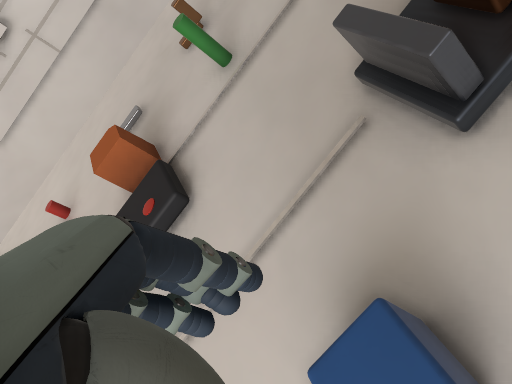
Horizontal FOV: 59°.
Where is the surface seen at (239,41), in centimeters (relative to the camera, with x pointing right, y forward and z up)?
(-1.6, 45.1, 15.0)

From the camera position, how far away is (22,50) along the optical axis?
1082 mm

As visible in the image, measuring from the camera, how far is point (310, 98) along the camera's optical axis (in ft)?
1.063

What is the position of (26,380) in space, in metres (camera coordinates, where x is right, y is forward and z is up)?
(-0.031, 0.061, -0.025)

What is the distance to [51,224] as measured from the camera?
2.037 ft

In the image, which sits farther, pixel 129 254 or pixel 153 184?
pixel 153 184

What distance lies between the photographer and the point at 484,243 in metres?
0.191

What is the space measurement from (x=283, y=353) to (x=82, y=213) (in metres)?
0.391

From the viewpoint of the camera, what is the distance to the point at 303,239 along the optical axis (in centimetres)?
26.7

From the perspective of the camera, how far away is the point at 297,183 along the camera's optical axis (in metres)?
0.293

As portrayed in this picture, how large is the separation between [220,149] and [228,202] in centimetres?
6.3

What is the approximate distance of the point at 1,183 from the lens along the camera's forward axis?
4.013ft

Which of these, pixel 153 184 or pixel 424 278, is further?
pixel 153 184

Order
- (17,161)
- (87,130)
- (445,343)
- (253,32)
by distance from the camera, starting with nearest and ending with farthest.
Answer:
(445,343) < (253,32) < (87,130) < (17,161)

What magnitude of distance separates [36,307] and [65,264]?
15mm

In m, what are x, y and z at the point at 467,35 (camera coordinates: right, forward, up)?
(0.107, 0.230, 0.080)

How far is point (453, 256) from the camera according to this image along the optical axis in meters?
0.198

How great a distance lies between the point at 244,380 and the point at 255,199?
12.0 centimetres

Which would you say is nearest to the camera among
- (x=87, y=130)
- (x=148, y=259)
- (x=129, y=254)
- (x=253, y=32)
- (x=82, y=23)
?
(x=129, y=254)

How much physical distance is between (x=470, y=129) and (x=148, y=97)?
0.433 meters

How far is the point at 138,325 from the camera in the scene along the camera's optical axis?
0.080 m

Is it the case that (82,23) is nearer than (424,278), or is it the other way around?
(424,278)

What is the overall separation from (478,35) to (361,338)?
0.160 m
